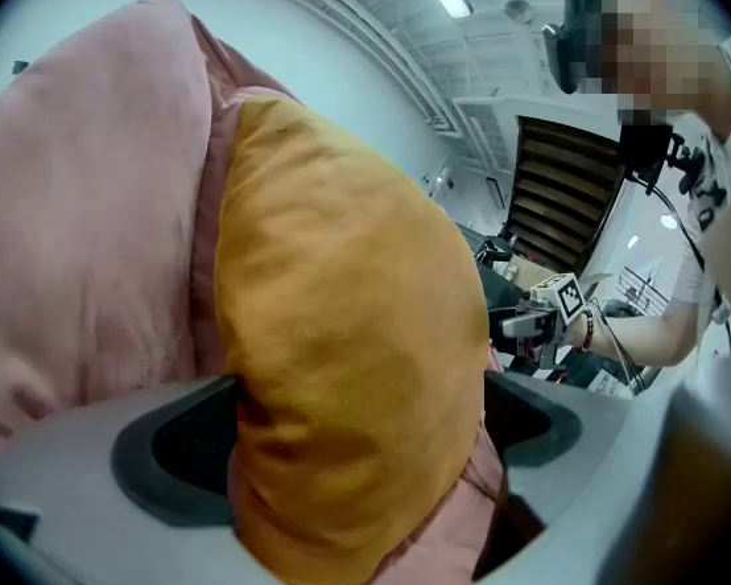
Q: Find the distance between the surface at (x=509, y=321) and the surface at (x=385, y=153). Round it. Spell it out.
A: two hundred seventy-nine centimetres
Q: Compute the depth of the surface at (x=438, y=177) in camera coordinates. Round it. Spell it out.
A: three hundred two centimetres
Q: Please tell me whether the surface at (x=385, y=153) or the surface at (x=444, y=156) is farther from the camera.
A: the surface at (x=444, y=156)
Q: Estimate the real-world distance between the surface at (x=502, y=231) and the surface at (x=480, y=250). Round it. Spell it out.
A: one hundred ninety-three centimetres
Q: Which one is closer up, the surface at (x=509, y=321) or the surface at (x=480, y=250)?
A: the surface at (x=509, y=321)
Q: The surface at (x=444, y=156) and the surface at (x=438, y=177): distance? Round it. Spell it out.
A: thirty-seven centimetres
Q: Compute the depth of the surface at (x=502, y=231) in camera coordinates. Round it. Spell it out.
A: two hundred ninety centimetres
